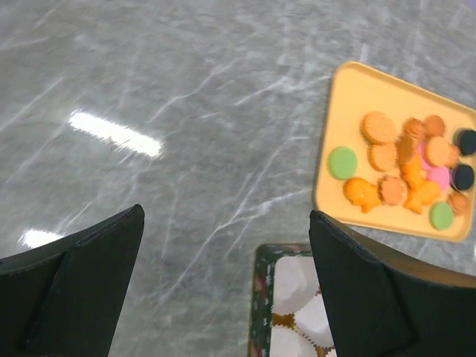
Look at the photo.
measured depth of the yellow tray at <364, 89> (mm) ... 419
the orange cookie at <379, 130> left-right offset relative to the gripper (mm; positive means right) ... 202
fingers to the orange cookie at <379, 130> forward along the approach axis (mm) ... 232
the yellow tray at <364, 89> left-right relation to gripper ... right
